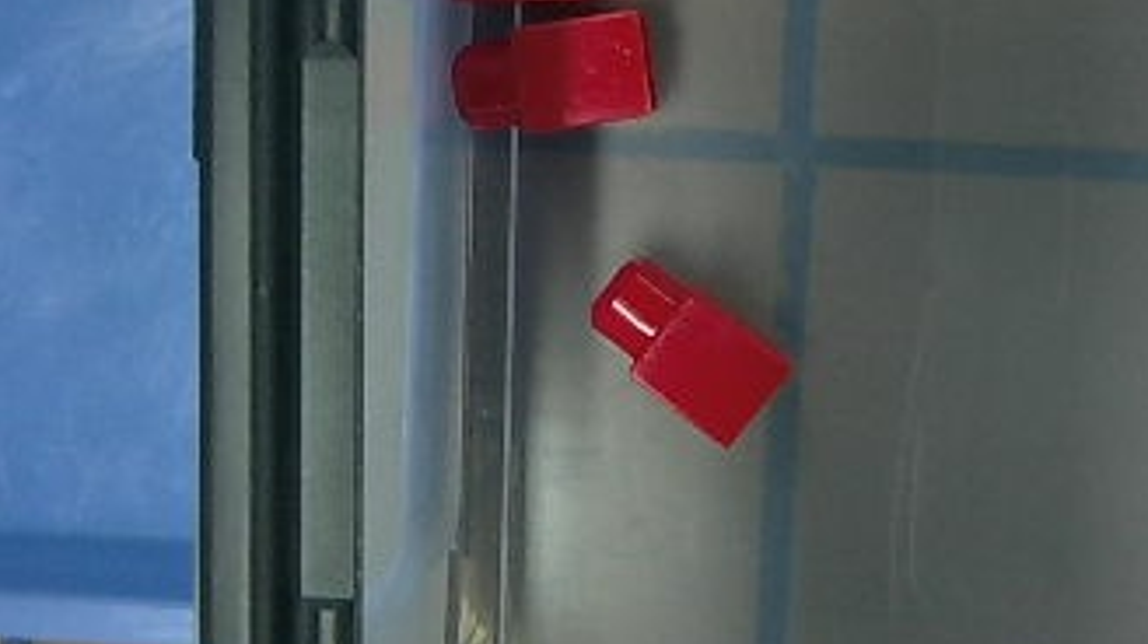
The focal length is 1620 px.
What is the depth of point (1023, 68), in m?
0.489
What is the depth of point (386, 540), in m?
0.390
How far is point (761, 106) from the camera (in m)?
0.494
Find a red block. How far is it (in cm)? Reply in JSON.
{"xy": [698, 358], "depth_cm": 46.4}
